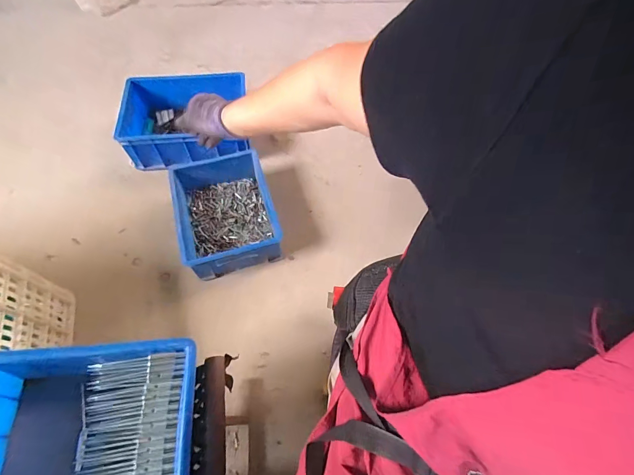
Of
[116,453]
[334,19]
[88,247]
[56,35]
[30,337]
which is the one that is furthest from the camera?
[334,19]

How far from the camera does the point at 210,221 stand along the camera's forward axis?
102.2cm

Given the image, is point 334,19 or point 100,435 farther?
point 334,19

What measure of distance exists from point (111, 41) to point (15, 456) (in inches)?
63.54

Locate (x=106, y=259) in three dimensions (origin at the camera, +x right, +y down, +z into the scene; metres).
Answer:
(-0.629, 0.066, 0.988)

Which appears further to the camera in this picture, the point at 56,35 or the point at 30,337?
the point at 56,35

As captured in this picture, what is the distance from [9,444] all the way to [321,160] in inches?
39.79

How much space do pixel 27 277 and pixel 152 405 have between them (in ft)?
1.735

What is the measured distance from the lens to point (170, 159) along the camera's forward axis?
3.674 ft

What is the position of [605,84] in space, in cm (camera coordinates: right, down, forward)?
(16.6, -8.8, 19.0)

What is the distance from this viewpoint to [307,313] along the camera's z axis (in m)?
0.948

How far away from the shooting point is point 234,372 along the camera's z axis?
829 millimetres

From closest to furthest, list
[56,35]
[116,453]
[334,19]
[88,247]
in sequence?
[116,453], [88,247], [56,35], [334,19]

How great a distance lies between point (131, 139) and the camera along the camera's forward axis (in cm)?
101.9

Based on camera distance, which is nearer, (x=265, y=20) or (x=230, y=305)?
(x=230, y=305)

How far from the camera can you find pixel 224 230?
1019 mm

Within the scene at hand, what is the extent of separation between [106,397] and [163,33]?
1.576 m

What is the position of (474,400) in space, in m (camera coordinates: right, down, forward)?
(0.089, 0.091, 0.186)

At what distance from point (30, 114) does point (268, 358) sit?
1.452 metres

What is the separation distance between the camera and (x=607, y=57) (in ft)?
0.592

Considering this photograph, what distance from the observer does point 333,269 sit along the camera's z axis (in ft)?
3.317

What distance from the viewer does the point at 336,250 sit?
1030 millimetres

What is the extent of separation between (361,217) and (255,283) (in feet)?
1.289
